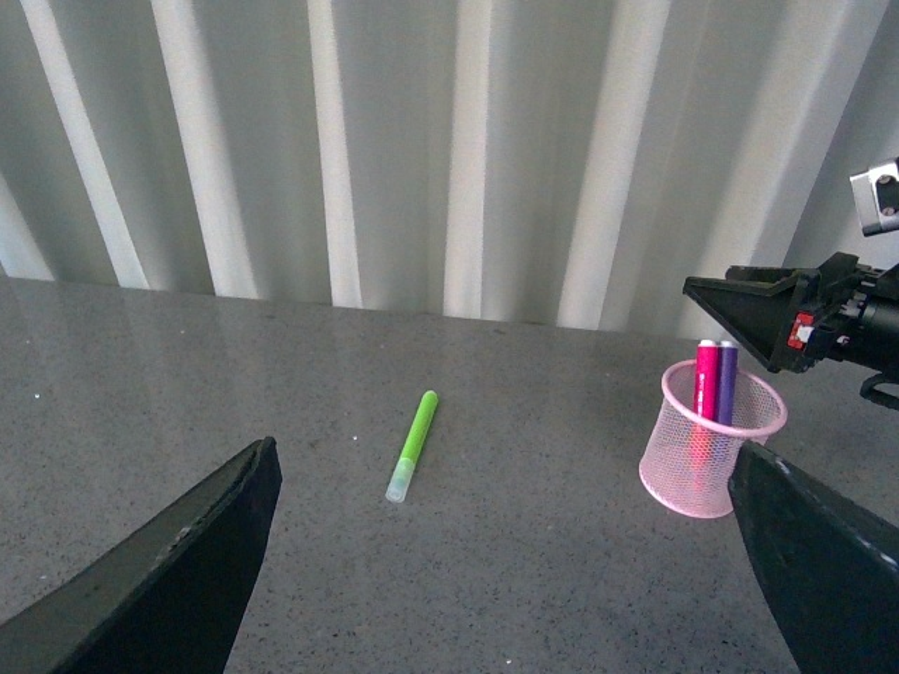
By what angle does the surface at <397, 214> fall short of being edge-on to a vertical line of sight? 3°
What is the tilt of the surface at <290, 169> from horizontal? 86°
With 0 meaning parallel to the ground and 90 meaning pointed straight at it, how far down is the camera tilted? 31°
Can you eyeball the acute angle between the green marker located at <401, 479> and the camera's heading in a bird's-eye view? 10°
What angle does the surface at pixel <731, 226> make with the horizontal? 88°
